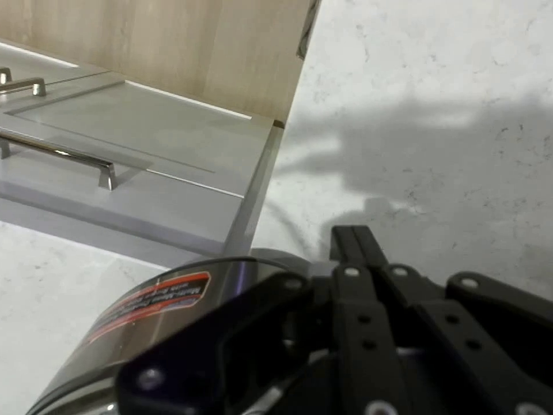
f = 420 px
Taking depth into account, the point at (406, 240) and the point at (551, 183) are 4.4 inches apart.
Between the point at (33, 392) and the point at (406, 240), the greater distance from the camera belongs to the point at (33, 392).
Looking at the point at (35, 144) and the point at (433, 230), what sits nearer the lens is the point at (433, 230).
The point at (514, 178) appears at a camera distance of 12.3 inches.
